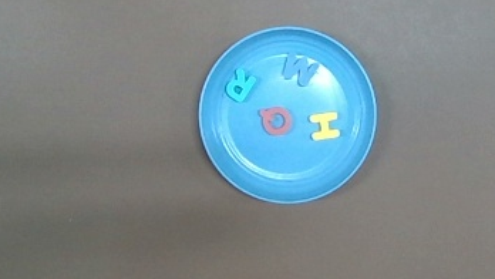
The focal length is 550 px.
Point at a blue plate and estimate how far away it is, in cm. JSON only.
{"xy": [289, 97], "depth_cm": 63.0}
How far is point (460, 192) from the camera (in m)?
0.645
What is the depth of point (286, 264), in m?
0.646
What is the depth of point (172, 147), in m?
0.637
